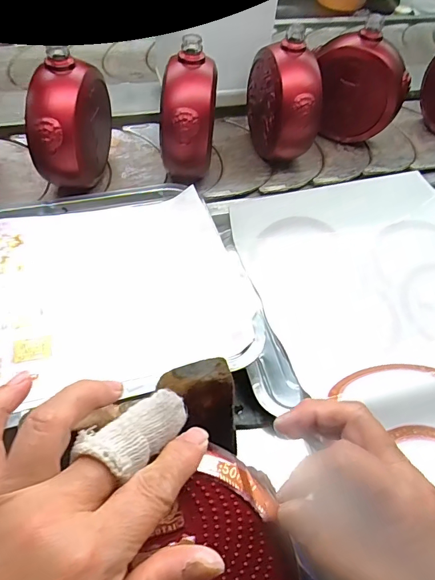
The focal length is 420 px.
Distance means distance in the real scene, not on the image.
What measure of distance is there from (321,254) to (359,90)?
0.244 meters

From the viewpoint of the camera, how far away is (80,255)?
1.441 feet

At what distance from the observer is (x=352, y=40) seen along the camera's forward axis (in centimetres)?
57.2

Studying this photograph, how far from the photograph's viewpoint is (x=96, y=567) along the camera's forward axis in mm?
152

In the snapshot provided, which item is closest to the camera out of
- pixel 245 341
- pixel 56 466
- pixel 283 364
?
pixel 56 466

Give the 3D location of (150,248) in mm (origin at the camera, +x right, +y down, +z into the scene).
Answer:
(-71, -44, 448)

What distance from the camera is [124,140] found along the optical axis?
60.7 centimetres

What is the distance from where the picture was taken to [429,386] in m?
0.397

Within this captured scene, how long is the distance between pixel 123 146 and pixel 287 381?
1.316 feet

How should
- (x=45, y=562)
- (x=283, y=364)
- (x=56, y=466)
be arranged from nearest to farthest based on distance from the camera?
(x=45, y=562) < (x=56, y=466) < (x=283, y=364)

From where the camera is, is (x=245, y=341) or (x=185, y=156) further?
(x=185, y=156)

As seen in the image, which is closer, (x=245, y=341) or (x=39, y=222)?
(x=245, y=341)

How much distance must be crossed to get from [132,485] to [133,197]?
37.0 cm

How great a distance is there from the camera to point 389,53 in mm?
554

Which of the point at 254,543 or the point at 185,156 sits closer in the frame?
the point at 254,543

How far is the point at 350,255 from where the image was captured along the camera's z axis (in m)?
0.521

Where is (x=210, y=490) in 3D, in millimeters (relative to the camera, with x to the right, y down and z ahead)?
(-3, 104, 220)

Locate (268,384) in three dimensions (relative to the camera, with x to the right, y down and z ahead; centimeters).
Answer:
(4.8, 8.8, 39.7)

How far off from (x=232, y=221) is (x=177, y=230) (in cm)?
8.7

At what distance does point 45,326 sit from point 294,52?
1.399 ft

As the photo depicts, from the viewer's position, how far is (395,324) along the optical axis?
0.465 metres

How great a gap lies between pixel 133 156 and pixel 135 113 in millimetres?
113

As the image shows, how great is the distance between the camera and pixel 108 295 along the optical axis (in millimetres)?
409
